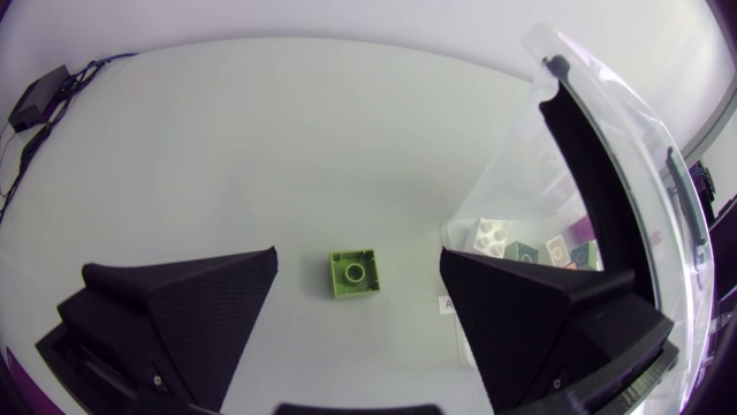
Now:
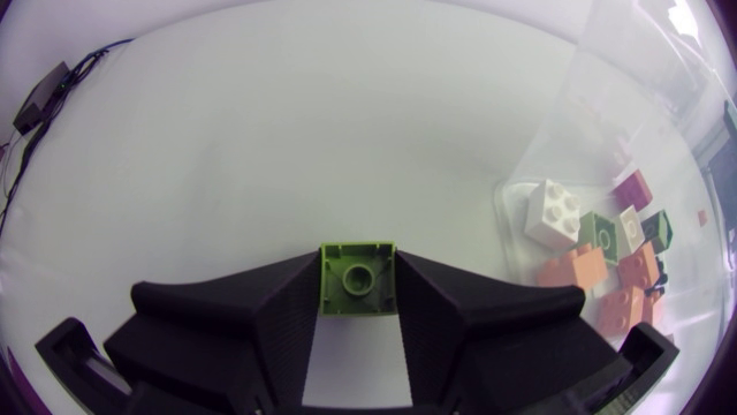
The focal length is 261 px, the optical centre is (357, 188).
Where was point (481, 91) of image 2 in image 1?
[442, 143]
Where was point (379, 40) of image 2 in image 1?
[364, 94]
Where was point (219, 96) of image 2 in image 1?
[234, 134]
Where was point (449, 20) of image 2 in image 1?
[425, 71]
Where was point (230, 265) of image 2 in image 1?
hidden
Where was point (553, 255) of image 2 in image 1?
hidden
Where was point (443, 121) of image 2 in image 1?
[409, 170]
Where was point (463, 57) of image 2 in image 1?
[432, 110]
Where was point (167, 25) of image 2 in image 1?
[173, 44]
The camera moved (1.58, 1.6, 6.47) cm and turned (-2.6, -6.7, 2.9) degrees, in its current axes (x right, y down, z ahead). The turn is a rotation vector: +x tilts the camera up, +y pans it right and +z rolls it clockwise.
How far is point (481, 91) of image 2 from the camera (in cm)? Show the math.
Same point in image 1: (442, 143)
Lens distortion: too large to triangulate
Estimated depth ≈ 19.5 cm
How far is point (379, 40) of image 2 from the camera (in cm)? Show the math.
Same point in image 1: (364, 94)
Lens distortion: too large to triangulate
Estimated depth ≈ 22.4 cm
